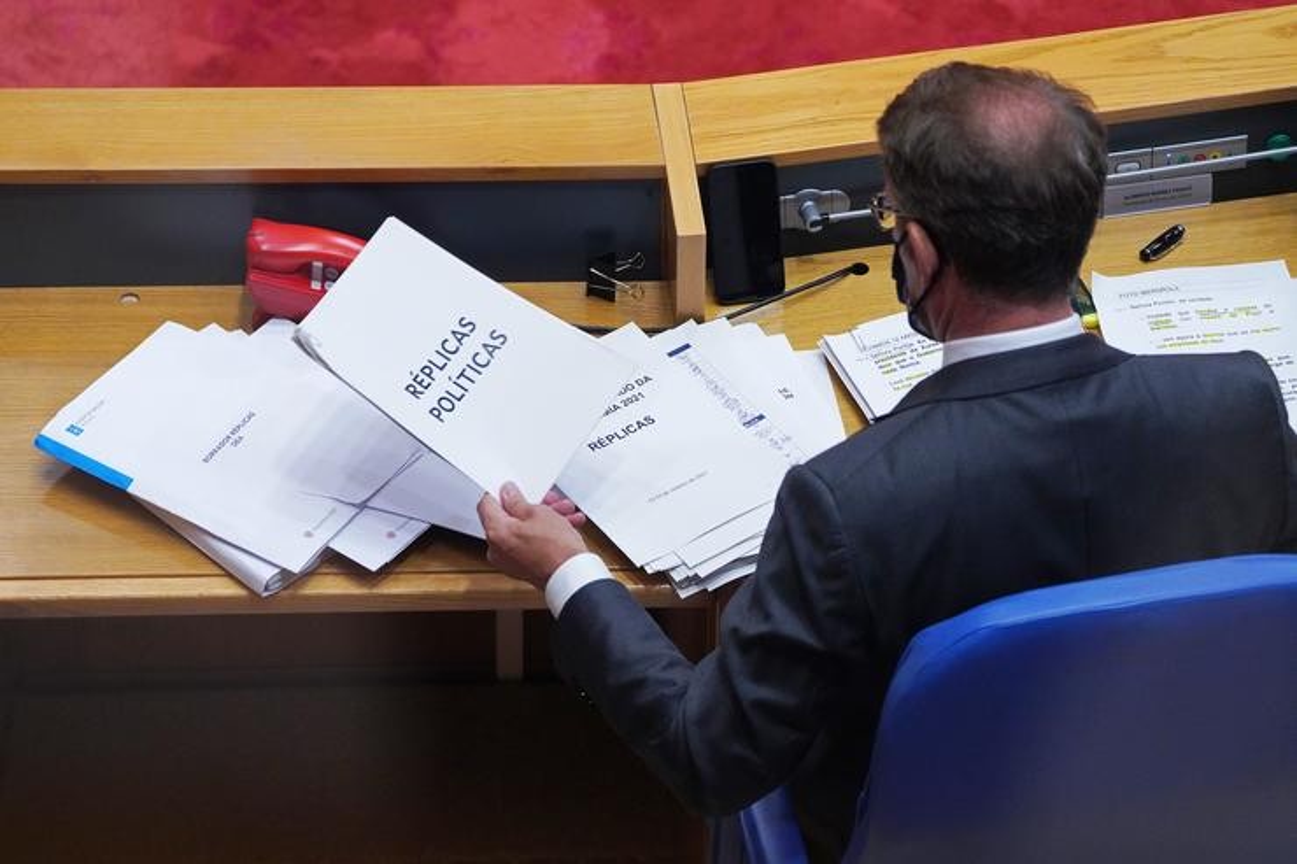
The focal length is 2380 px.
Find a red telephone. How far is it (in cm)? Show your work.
Location: (295, 265)
Edge pixels: (246, 283), (363, 240)
Apparent size = √((363 − 246)² + (283 − 240)²) = 125 px
Actual size ≈ 13.6 cm
Depth = focal length × actual size / apparent size = 2380 × 13.6 / 125 = 258.9 cm
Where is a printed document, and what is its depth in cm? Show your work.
Location: (463, 360)
Edge pixels: (333, 286), (586, 437)
Apparent size = √((586 − 333)² + (437 − 286)²) = 295 px
Actual size ≈ 28.6 cm
Depth = focal length × actual size / apparent size = 2380 × 28.6 / 295 = 230.7 cm
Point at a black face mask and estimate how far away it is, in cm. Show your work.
Location: (905, 291)
Edge pixels: (896, 240), (924, 337)
Apparent size = √((924 − 896)² + (337 − 240)²) = 101 px
Actual size ≈ 9.0 cm
Depth = focal length × actual size / apparent size = 2380 × 9.0 / 101 = 212.1 cm
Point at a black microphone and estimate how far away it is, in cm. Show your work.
Location: (803, 288)
Edge pixels: (721, 316), (868, 265)
Apparent size = √((868 − 721)² + (316 − 265)²) = 156 px
Actual size ≈ 18.1 cm
Depth = focal length × actual size / apparent size = 2380 × 18.1 / 156 = 276.1 cm
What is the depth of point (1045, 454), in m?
2.018
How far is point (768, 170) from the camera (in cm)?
269.1
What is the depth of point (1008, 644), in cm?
190.8
